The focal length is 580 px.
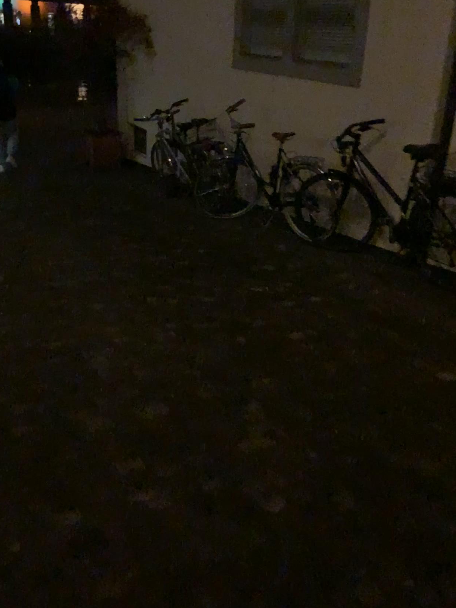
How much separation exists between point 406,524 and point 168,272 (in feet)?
8.86

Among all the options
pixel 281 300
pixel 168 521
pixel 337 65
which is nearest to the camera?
pixel 168 521

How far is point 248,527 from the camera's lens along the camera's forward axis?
6.00ft

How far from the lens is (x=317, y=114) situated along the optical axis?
4.89m

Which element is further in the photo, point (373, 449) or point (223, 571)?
point (373, 449)

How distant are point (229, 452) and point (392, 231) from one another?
2.85m

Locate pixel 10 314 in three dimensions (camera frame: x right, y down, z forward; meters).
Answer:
(-1.23, 0.06, 3.35)

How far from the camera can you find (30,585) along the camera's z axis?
5.35ft

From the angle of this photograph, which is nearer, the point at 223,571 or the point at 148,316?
the point at 223,571

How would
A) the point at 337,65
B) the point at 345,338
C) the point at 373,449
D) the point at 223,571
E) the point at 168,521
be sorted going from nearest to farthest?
the point at 223,571 → the point at 168,521 → the point at 373,449 → the point at 345,338 → the point at 337,65

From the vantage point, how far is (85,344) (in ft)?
9.90

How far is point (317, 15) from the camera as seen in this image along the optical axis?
459 cm

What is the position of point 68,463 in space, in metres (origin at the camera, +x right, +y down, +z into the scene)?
(-0.56, 0.56, 2.10)

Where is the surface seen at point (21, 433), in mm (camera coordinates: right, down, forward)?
(-784, 490, 2264)

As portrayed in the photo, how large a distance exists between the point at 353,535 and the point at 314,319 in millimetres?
1757

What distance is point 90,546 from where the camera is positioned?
5.68 feet

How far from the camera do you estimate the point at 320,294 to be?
384 centimetres

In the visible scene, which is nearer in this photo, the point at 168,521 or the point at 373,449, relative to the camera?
the point at 168,521

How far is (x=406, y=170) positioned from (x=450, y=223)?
1.74 feet

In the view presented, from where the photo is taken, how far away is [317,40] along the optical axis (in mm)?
4664

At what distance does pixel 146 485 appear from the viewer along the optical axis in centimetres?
200

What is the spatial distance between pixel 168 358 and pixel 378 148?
2574 millimetres

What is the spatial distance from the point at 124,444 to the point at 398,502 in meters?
0.99
